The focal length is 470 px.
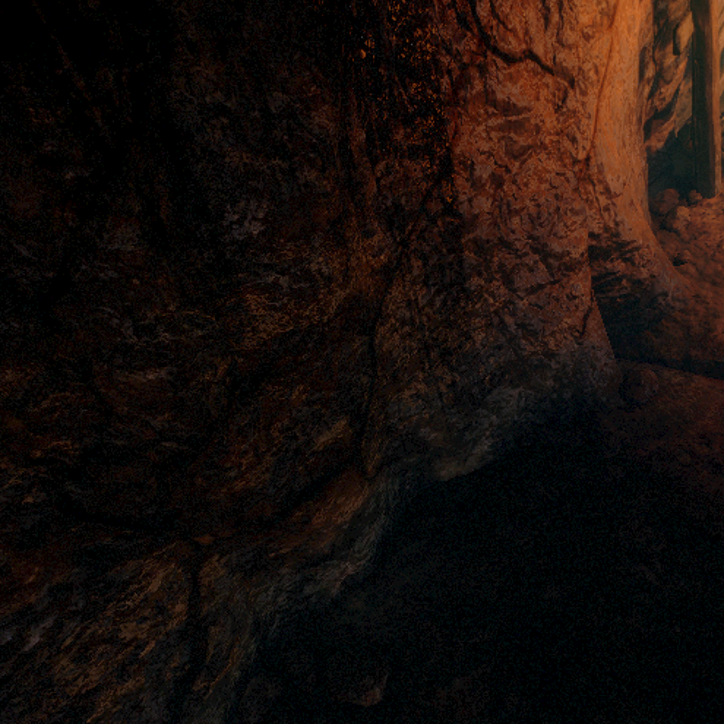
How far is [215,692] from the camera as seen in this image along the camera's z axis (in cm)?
301

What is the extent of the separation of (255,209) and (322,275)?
48 cm

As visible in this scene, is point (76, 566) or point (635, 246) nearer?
point (76, 566)

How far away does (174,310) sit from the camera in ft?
6.14

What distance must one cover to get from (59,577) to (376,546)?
2.36m

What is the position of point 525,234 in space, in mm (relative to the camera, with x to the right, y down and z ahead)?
(1439, -1115, 4008)

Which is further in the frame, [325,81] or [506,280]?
[506,280]

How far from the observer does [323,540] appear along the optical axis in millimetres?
3480

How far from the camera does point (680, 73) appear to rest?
20.1ft

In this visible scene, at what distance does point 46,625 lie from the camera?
7.33ft

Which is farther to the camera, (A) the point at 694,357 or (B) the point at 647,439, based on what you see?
(A) the point at 694,357

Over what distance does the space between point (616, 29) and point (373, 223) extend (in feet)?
10.8

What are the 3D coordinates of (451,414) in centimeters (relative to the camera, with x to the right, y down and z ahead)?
(81, 47, 417)

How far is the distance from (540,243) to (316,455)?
2.76 meters

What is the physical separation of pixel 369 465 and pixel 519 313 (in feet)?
6.55

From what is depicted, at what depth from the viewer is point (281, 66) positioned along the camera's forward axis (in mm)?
1913

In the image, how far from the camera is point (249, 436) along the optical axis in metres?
2.41

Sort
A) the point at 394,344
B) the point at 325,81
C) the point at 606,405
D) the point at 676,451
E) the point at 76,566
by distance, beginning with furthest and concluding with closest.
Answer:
the point at 606,405 > the point at 676,451 > the point at 394,344 > the point at 76,566 > the point at 325,81

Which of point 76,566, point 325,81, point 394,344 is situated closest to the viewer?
point 325,81

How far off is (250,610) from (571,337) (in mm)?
3631

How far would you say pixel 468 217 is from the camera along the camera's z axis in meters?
3.48

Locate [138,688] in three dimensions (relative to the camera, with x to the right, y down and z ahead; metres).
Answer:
(-1.21, 1.77, 2.62)

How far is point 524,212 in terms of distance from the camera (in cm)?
392
